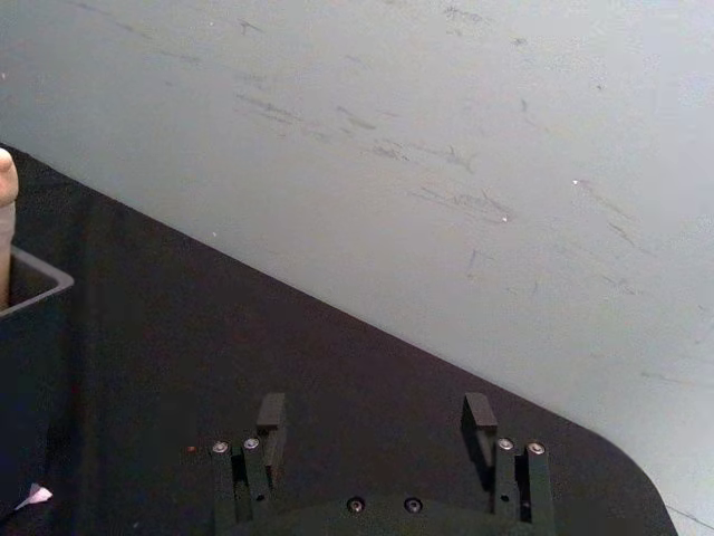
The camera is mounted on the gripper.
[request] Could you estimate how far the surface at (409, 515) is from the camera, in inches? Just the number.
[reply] 3.9
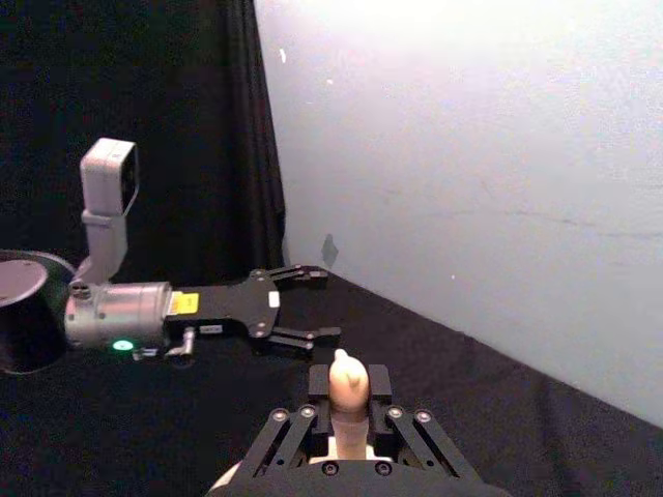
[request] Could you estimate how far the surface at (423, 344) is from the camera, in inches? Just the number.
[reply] 21.4
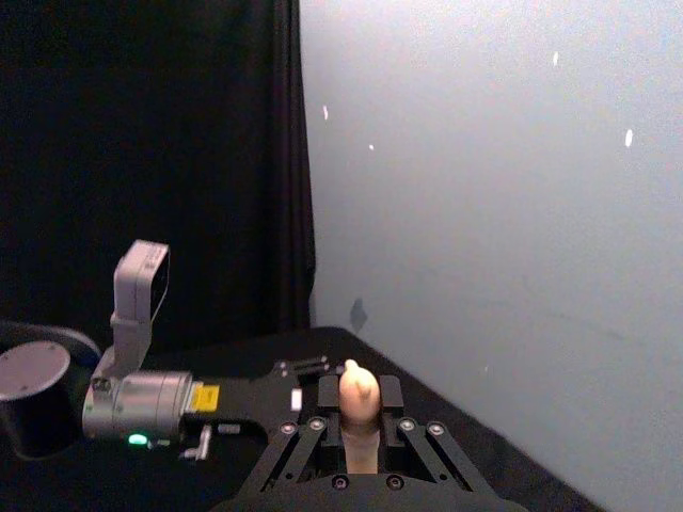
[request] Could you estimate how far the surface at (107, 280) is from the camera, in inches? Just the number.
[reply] 33.7
